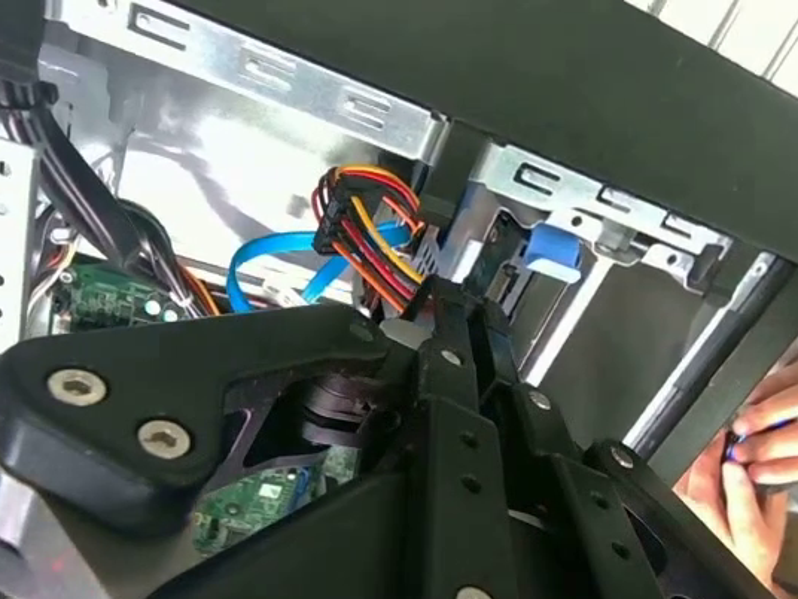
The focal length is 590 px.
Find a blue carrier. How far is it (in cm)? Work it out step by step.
Position in the image: (548, 246)
Opposite edges: (548, 275), (563, 229)
Size in pixels = √((563 - 548)² + (275 - 229)²) = 48 px
Actual size ≈ 1.4 cm
Depth = focal length · actual size / size in pixels = 590 · 1.4 / 48 = 17.2 cm
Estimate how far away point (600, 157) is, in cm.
14.5
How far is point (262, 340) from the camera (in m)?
0.10
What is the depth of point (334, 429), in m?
0.11
